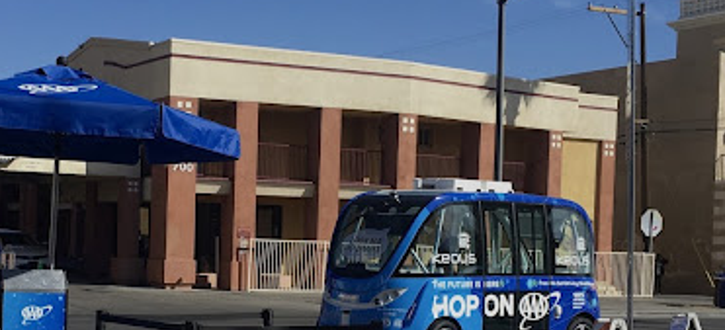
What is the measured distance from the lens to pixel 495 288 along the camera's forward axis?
51.0ft

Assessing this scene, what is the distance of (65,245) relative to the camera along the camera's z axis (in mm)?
43356

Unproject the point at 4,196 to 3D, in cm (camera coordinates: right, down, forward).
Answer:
(-1448, 126, 4775)

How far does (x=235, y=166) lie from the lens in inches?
1278

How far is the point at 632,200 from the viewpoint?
1089 centimetres

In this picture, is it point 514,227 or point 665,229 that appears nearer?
point 514,227

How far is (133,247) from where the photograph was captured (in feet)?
109

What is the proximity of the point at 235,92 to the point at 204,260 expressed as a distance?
5.62 m

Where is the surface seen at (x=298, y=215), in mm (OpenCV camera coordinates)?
(-1952, 1537, 36172)

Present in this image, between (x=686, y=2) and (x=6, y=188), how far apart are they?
91.2 ft

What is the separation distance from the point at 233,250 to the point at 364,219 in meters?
17.0

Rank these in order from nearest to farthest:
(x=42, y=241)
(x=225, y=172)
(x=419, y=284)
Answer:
(x=419, y=284)
(x=225, y=172)
(x=42, y=241)

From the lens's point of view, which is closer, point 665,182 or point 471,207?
point 471,207

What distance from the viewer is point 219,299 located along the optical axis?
2837 cm

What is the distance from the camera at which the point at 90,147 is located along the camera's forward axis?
1098 cm

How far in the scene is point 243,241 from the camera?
3207cm

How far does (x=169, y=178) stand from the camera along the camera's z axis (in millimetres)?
31527

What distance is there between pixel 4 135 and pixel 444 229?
6.52 meters

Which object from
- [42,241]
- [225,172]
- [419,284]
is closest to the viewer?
[419,284]

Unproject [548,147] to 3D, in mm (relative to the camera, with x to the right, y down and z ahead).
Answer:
(5839, -549, 38235)

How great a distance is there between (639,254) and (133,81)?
56.1 ft

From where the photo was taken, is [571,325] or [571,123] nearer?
[571,325]

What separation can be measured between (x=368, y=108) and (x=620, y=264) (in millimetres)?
9953
